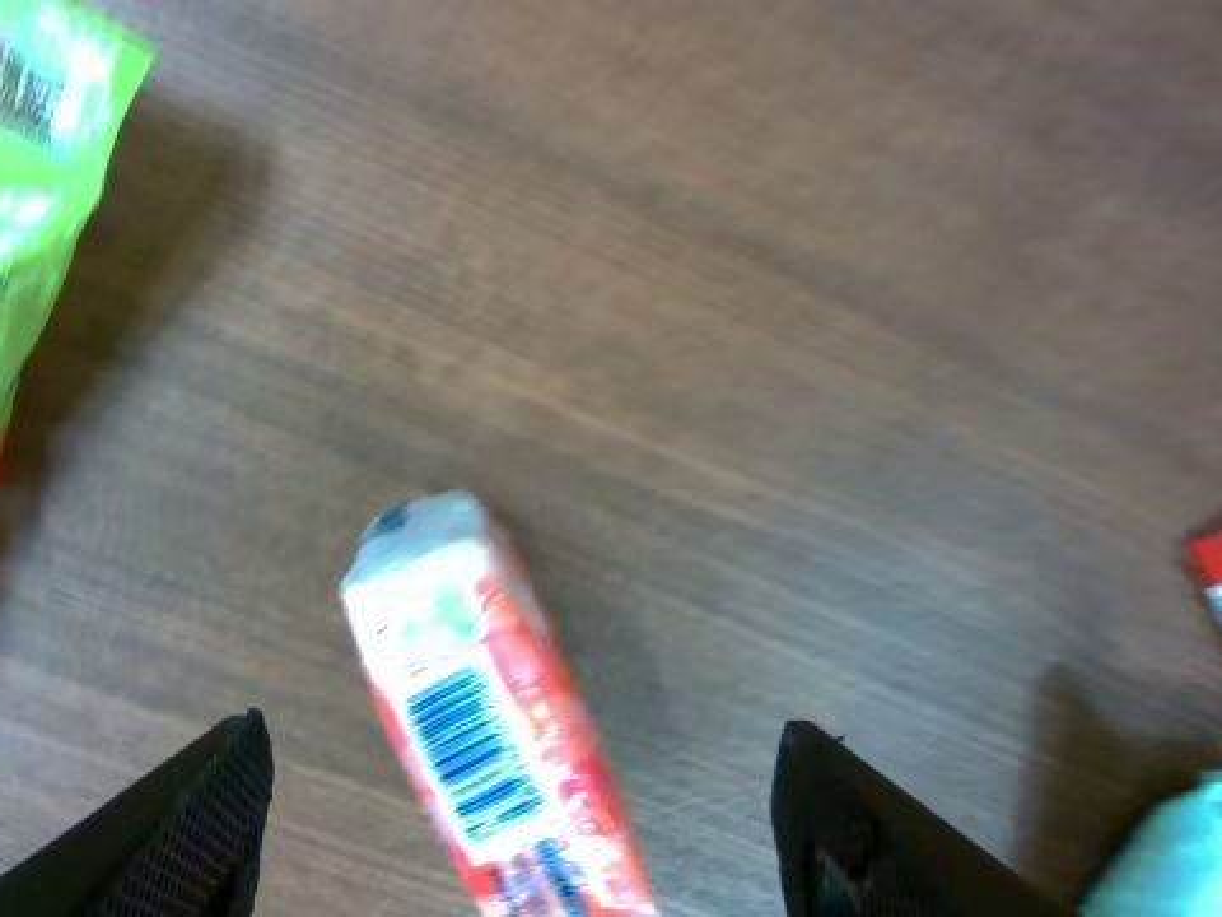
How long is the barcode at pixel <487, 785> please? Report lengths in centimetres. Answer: about 2.4 centimetres
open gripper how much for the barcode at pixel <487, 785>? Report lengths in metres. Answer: about 0.013 metres
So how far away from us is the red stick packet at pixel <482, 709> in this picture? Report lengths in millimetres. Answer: about 121 millimetres
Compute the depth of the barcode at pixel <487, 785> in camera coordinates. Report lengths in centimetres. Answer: about 12.2 centimetres
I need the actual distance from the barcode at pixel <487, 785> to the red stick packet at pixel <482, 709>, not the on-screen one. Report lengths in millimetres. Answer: about 12 millimetres
